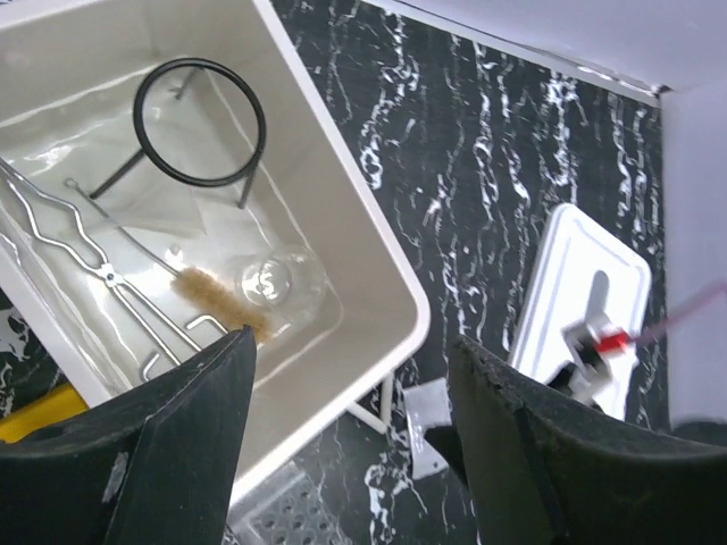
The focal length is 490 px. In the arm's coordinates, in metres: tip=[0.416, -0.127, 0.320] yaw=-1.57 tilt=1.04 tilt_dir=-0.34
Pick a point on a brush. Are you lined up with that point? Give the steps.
Brush: at (218, 301)
Spot straight below the gripper: (174, 321)
Offset right in the picture ≈ 0.036 m
Offset up in the picture ≈ 0.017 m
Picture right, in the arm's axes = (cos(yaw), sin(yaw)) = (cos(-1.57), sin(-1.57)) = (0.001, -1.000)
Picture up, in the arm's axes = (-sin(yaw), cos(yaw)) = (1.000, 0.001)
Move = offset right × picture right + offset up × picture up = 0.036 × (0.001, -1.000) + 0.017 × (1.000, 0.001) = (0.017, -0.036) m
Target = tip + move = (0.416, -0.127) + (0.017, -0.036) = (0.433, -0.163) m
Length of the move = √(0.017² + (-0.036)²) = 0.040 m
Lined up (within 0.02 m)? 0.040 ≥ 0.02, so no
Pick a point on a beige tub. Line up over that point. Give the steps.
Beige tub: at (360, 243)
Spot straight below the gripper: (174, 321)
Offset right in the picture ≈ 0.112 m
Offset up in the picture ≈ 0.059 m
Picture right, in the arm's axes = (cos(yaw), sin(yaw)) = (cos(-1.57), sin(-1.57)) = (0.001, -1.000)
Picture up, in the arm's axes = (-sin(yaw), cos(yaw)) = (1.000, 0.001)
Move = offset right × picture right + offset up × picture up = 0.112 × (0.001, -1.000) + 0.059 × (1.000, 0.001) = (0.059, -0.112) m
Target = tip + move = (0.416, -0.127) + (0.059, -0.112) = (0.475, -0.239) m
Length of the move = √(0.059² + (-0.112)²) = 0.127 m
Already lined up (within 0.02 m)? 0.127 ≥ 0.02, so no
